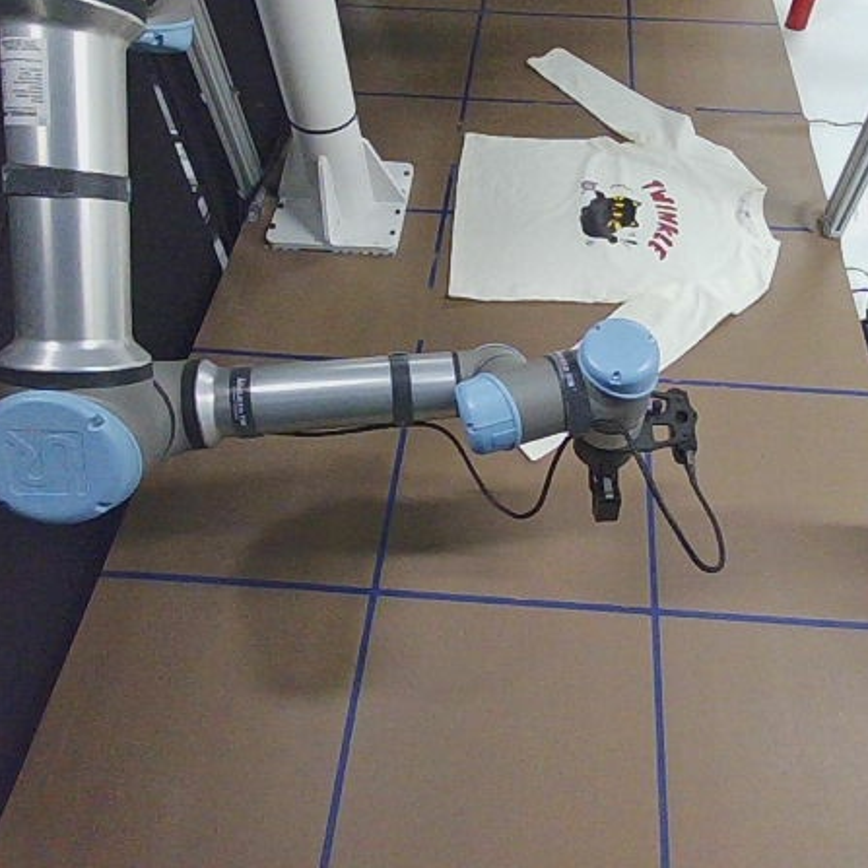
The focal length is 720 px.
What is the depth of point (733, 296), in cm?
134.5
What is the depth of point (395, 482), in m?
1.12
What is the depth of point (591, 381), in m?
0.66
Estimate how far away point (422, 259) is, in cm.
140.4
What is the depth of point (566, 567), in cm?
104.3
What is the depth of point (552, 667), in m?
0.96
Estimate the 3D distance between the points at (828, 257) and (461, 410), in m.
1.04
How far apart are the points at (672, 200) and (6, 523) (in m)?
1.28
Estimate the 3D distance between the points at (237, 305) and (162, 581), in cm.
52.8
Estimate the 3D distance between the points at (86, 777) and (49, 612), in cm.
23.7
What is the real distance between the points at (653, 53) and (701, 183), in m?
0.53
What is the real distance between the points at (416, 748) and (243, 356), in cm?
71.5
